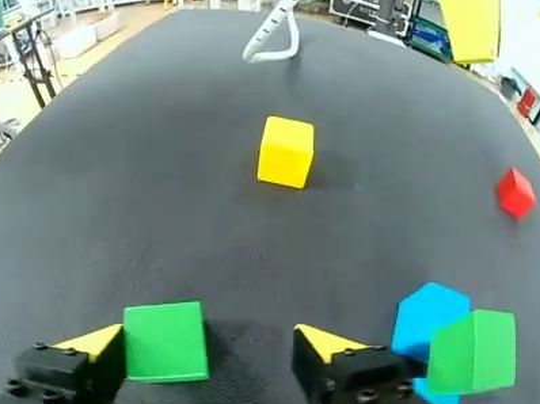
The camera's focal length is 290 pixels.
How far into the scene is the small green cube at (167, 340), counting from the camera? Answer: It's about 9.0 cm away.
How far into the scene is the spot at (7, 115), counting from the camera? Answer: It's about 141.0 cm away.
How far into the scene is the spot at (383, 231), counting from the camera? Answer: It's about 17.1 cm away.
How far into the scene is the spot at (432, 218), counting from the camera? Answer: It's about 18.4 cm away.
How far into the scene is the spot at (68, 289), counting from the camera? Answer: It's about 12.0 cm away.
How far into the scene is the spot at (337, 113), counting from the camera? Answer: It's about 24.5 cm away.
